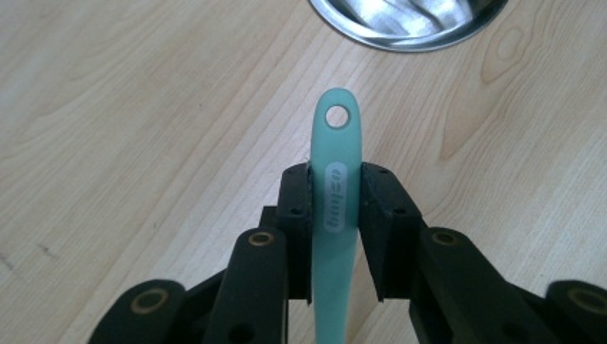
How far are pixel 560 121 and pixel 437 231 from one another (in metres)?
0.169

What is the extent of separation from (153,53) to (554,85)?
25.7cm

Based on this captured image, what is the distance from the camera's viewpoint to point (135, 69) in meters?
0.208

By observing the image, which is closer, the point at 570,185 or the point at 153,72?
the point at 570,185

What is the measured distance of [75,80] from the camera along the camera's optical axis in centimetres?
21.0

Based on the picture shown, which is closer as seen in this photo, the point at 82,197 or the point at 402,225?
the point at 402,225

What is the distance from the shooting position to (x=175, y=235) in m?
0.187

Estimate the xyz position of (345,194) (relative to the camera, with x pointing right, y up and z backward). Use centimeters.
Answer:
(1.5, -0.8, -10.9)

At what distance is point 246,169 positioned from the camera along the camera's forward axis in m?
0.191

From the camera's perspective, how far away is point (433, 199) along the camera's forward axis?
0.181m

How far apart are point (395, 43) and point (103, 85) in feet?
0.639

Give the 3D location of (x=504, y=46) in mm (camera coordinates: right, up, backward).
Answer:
(126, 79, -194)

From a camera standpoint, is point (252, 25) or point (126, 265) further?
point (252, 25)

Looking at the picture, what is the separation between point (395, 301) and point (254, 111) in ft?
0.462

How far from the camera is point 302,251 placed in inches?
3.08

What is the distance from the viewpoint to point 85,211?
19.4 centimetres

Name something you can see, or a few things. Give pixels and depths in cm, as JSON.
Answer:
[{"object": "teal silicone utensil handle", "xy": [337, 179], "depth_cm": 10.6}]

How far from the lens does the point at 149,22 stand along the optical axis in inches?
8.41
